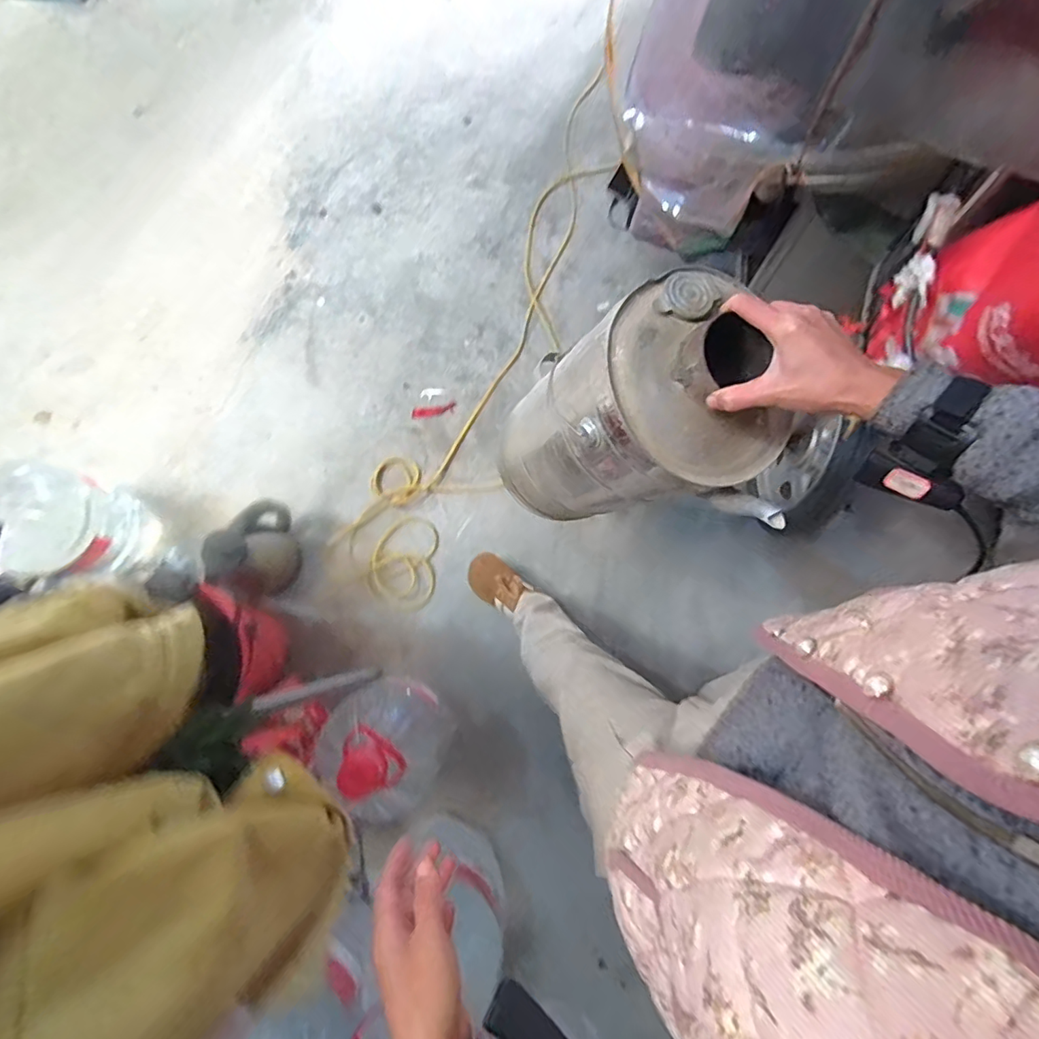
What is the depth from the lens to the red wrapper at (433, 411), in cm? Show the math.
Edge pixels: (411, 414), (454, 407)
Real span parallel to the image plane: about 11.2 cm
Apparent span = sqrt((454 - 411)^2 + (414 - 407)^2) = 44 px
Focal length: about 520 px
Distance = focal length * real span / apparent span = 520 * 11.2 / 44 = 132.4 cm
